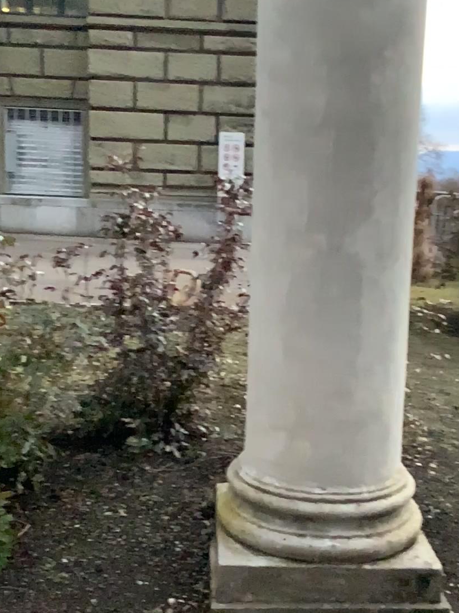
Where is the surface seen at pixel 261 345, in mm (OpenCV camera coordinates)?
(102, 122, 2806)

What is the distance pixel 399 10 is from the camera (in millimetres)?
2619

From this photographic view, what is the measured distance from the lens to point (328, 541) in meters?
2.76

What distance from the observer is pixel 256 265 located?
277cm

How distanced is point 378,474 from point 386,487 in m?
0.07

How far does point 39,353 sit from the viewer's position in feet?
10.3

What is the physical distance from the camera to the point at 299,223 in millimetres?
2684

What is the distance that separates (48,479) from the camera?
3.63 m

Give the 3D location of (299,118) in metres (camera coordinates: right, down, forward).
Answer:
(0.21, -0.56, 2.65)

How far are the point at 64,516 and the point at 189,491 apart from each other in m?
0.52

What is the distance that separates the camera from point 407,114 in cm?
272

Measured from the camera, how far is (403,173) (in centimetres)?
274

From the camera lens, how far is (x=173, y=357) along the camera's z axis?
4.00 meters

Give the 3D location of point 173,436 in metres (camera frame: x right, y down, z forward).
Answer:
(-0.25, 0.58, 3.97)
